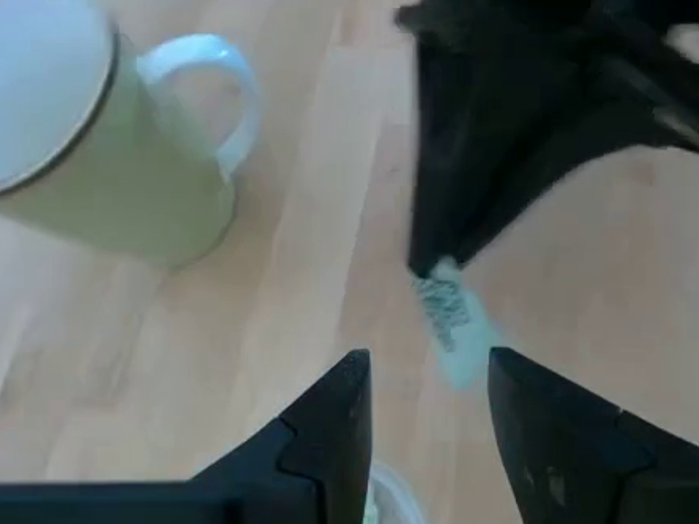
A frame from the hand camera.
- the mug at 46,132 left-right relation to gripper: Left.
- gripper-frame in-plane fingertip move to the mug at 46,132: 12.7 centimetres to the left and 4.1 centimetres up.
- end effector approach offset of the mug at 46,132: 8.8 centimetres.
